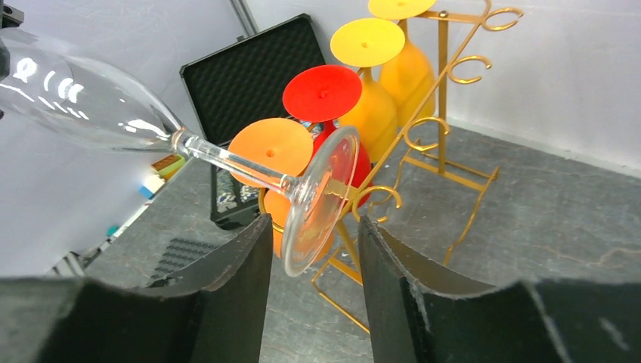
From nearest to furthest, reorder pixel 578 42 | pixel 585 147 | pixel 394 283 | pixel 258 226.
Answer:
pixel 394 283, pixel 258 226, pixel 578 42, pixel 585 147

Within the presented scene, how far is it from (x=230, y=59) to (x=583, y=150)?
733 mm

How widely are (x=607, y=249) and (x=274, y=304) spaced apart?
51.3cm

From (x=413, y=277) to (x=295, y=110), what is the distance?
242 mm

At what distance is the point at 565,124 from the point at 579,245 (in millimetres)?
209

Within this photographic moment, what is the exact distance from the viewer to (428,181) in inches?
24.21

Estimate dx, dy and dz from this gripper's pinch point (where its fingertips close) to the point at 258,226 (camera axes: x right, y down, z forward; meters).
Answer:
(-0.021, 0.000, -0.024)

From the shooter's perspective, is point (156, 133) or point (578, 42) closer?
point (156, 133)

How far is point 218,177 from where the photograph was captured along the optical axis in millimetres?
693

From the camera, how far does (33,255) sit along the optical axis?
2.406 ft

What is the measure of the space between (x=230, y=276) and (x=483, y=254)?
52.2 centimetres

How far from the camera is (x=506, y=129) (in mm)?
628

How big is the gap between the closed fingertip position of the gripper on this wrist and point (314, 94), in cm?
18.8

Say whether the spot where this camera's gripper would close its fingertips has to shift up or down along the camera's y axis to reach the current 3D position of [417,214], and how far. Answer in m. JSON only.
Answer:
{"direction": "down", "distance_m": 0.040}

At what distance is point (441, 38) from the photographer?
14.14 inches

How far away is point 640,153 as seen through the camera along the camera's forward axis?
20.15 inches

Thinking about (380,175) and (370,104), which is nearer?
(370,104)

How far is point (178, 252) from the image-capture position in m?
0.672

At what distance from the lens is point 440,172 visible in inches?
23.55

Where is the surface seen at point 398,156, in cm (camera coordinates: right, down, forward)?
(16.3, -5.4, 66.7)

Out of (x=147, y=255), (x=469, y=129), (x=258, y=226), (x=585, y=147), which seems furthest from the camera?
(x=147, y=255)

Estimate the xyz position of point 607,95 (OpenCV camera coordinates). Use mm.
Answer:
(428, -129, 481)

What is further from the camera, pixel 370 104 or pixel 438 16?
pixel 370 104

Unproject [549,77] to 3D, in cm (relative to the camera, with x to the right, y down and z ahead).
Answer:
(36.7, -16.7, 51.4)

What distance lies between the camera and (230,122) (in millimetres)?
772

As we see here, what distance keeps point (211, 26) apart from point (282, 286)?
67.3cm

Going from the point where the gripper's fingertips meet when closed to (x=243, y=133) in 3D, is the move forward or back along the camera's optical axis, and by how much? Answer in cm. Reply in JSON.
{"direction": "forward", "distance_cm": 14.5}
